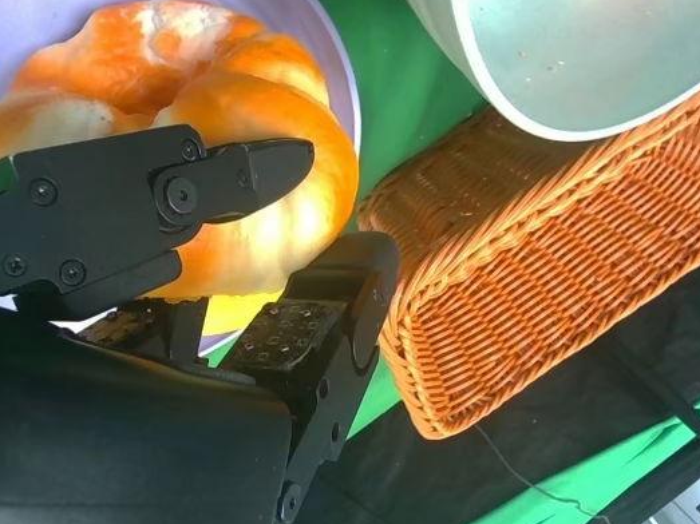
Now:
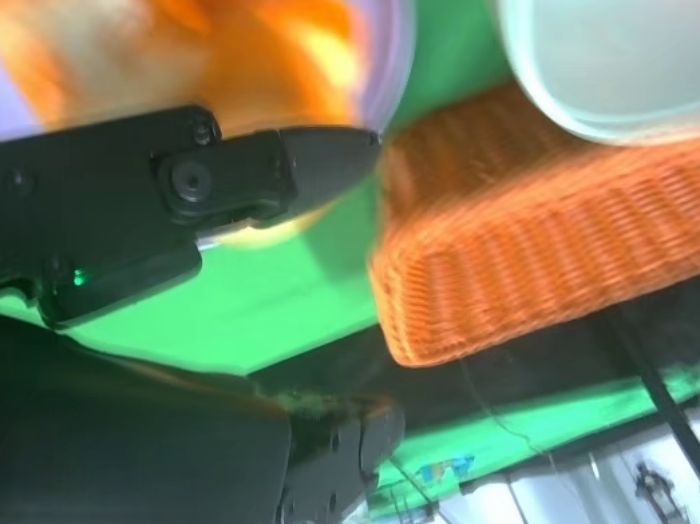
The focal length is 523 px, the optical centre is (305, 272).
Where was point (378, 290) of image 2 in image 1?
[392, 357]
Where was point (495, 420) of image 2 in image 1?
[538, 489]
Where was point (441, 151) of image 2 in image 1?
[412, 204]
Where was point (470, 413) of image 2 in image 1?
[510, 489]
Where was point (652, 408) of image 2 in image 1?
[693, 436]
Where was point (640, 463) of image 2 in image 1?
[699, 504]
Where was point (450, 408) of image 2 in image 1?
[488, 488]
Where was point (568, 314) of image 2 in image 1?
[578, 344]
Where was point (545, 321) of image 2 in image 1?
[559, 357]
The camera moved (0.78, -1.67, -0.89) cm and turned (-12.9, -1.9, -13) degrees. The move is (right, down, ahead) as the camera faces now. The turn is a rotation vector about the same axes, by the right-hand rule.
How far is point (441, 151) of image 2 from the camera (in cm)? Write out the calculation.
In image 1: (412, 204)
Lens distortion: small
Corrected for the turn = (412, 204) rotated by (12.9, 1.9, 13) degrees = (463, 109)
Parallax in y = 109 - 151 = -42 px
Pixels from centre = 109 - 272 = -163 px
Depth = (focal length · move down - pixels from centre · move ahead) / parallax = (523 · (-1.67) - (-163) · (-0.89)) / (-42) = (-873.41 - 145.07) / (-42) = -1018.48 / (-42) = 24.2 cm
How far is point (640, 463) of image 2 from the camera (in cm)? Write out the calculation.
In image 1: (699, 504)
Lens distortion: small
Corrected for the turn = (699, 504) rotated by (12.9, 1.9, 13) degrees = (645, 455)
Parallax in y = 455 - 463 = -8 px, too small to triangulate
Depth by eye ≈ 122.3 cm
